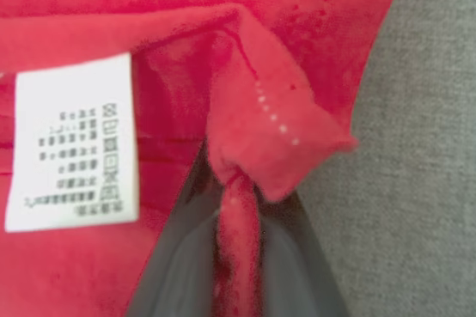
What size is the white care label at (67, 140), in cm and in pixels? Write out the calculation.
Actual size ≈ 3.1 cm
Edge pixels: (62, 67), (73, 227)
Apparent size = √((73 - 62)² + (227 - 67)²) = 160 px
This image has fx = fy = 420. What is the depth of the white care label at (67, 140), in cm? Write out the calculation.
Distance = focal length · actual size / apparent size = 420 · 3.1 / 160 = 8.1 cm
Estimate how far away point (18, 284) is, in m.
0.095
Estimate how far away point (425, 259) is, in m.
0.089
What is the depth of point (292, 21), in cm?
8.3
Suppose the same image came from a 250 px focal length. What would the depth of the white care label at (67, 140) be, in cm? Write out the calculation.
Distance = focal length · actual size / apparent size = 250 · 3.1 / 160 = 4.8 cm
